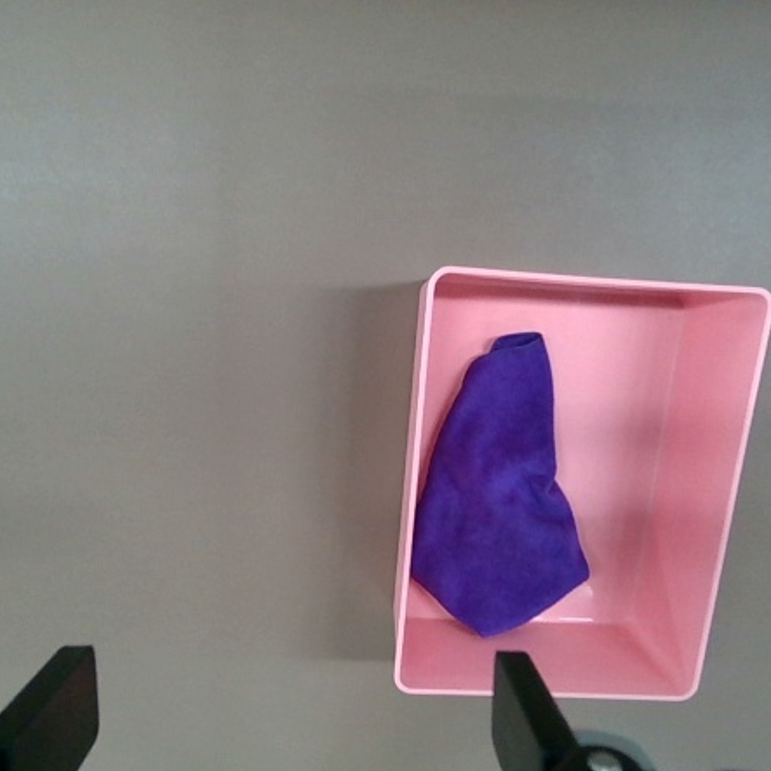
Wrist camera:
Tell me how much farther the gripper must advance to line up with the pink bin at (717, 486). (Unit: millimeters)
338 mm
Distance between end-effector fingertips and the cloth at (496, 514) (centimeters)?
42 cm
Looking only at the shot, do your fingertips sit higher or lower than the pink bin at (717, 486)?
lower
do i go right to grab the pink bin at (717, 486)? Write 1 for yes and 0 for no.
1
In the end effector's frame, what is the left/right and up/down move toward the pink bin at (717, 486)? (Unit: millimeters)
right: 294 mm, down: 30 mm
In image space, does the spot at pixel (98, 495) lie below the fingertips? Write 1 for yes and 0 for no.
0
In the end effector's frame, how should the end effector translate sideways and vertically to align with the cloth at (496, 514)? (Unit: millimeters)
right: 140 mm, down: 65 mm
